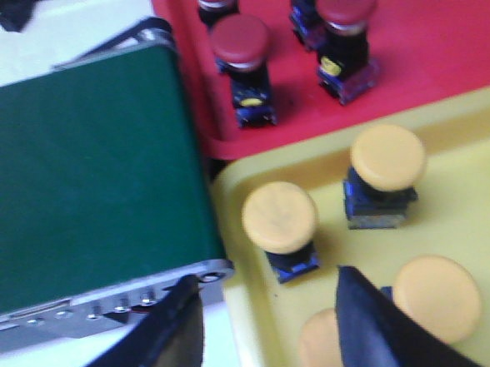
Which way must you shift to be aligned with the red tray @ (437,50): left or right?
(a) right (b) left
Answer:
a
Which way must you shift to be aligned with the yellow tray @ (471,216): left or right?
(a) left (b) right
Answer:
b
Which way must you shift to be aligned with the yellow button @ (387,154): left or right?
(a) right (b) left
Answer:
a
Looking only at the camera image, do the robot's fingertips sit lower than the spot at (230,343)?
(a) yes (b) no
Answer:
b
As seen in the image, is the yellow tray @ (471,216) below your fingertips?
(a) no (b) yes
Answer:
a
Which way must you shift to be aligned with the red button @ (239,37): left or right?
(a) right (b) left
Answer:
b
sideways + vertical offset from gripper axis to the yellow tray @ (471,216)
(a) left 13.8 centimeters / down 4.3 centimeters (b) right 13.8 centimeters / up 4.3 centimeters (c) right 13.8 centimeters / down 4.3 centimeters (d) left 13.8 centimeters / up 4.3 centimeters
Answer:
c
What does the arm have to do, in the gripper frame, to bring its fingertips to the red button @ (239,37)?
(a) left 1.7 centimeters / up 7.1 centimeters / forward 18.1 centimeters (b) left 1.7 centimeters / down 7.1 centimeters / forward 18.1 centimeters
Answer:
a
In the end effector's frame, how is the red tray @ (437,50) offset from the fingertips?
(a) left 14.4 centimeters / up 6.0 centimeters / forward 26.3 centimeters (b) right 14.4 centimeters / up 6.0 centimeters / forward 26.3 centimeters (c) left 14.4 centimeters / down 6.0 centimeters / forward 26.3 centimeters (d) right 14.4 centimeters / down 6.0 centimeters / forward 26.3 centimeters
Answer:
b
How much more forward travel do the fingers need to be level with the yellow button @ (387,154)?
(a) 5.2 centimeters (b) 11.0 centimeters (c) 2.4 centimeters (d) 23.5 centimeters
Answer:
b
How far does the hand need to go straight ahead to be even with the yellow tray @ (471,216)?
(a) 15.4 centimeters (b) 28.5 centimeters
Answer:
a
